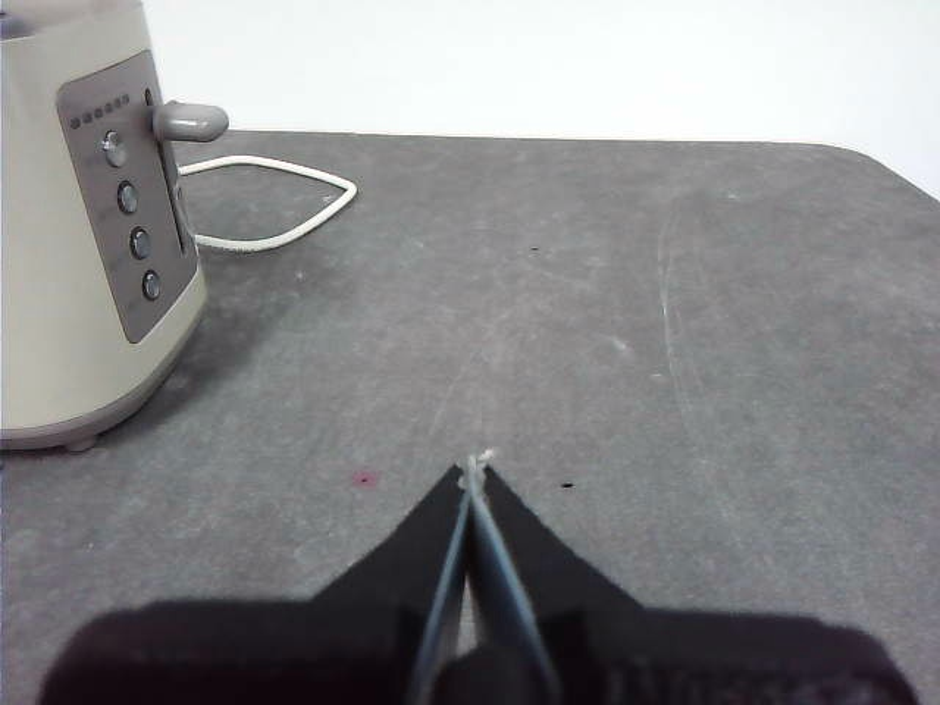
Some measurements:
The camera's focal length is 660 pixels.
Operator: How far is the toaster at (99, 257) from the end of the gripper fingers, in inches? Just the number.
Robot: 8.2
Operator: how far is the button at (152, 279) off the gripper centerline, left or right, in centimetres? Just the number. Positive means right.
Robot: -14.9
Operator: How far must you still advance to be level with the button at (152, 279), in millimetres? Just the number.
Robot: 177
